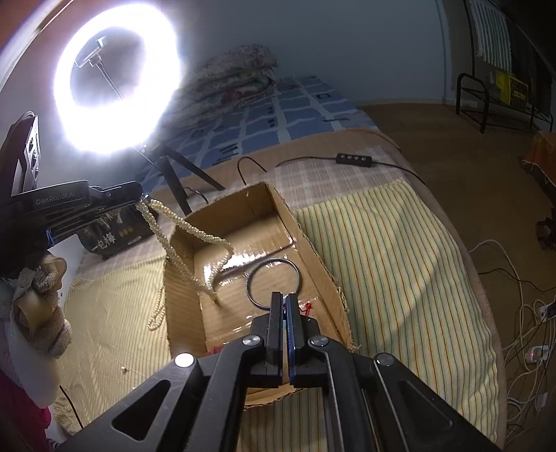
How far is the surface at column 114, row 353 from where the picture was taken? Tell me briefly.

About 26.3 cm from the camera.

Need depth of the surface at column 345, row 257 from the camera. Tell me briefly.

26.0 cm, roughly.

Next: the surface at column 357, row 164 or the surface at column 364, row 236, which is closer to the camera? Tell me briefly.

The surface at column 364, row 236 is nearer the lens.

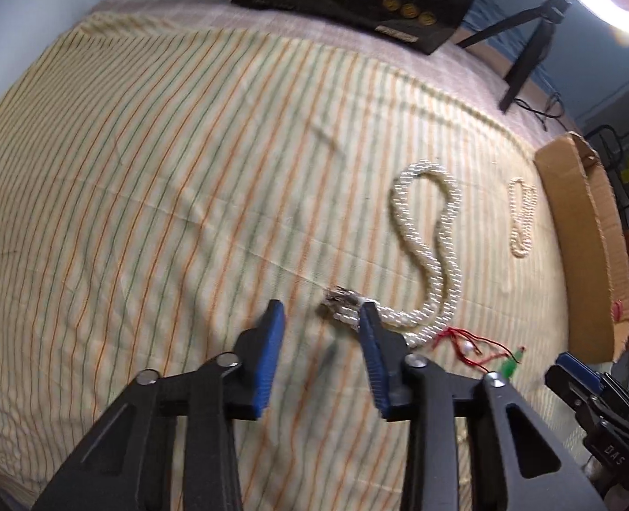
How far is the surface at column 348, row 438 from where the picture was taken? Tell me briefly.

About 12.5 cm from the camera.

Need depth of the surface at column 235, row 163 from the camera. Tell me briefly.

13.9 cm, roughly.

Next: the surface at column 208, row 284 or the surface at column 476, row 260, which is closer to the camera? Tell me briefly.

The surface at column 208, row 284 is nearer the lens.

